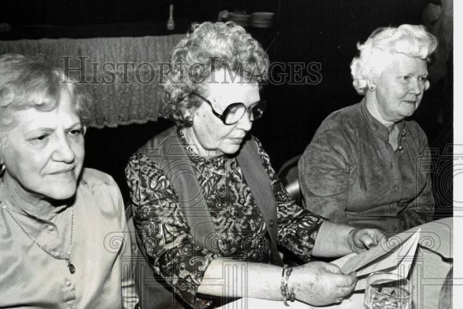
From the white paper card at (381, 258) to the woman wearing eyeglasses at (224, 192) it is 0.5 m.
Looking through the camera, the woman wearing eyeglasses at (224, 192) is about 1.7 m away.
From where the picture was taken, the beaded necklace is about 1.4 m away.
